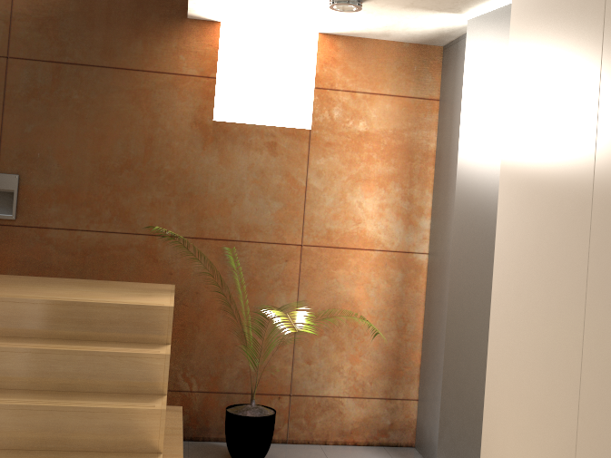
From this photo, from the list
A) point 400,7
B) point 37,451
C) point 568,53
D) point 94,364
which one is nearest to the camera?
point 568,53

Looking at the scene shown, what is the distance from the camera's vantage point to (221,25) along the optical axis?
16.2 ft

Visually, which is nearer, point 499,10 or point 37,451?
point 37,451

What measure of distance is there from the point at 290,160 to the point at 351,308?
993 millimetres

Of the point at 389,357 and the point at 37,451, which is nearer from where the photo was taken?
the point at 37,451

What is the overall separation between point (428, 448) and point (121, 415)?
7.10 ft

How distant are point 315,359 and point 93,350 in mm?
1752

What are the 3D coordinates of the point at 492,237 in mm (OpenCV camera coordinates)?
(899, 38, 3870)

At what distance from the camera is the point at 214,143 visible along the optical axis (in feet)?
15.9

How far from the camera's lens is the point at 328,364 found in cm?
499

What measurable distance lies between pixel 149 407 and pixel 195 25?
242cm

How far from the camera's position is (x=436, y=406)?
473 centimetres

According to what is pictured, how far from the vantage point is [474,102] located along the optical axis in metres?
4.10

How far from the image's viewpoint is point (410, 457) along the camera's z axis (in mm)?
4883

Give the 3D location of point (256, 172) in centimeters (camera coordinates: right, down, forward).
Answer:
(-30, -34, 488)

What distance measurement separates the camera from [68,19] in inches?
184

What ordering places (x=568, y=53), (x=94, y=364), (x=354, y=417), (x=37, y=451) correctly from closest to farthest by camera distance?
(x=568, y=53) → (x=37, y=451) → (x=94, y=364) → (x=354, y=417)

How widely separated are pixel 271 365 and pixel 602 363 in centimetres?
269

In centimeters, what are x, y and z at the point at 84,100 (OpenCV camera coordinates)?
(-130, -76, 471)

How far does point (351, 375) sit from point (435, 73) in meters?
1.95

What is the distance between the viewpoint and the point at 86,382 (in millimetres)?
3548

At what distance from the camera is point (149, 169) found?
4.78 meters

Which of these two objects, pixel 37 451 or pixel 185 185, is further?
pixel 185 185
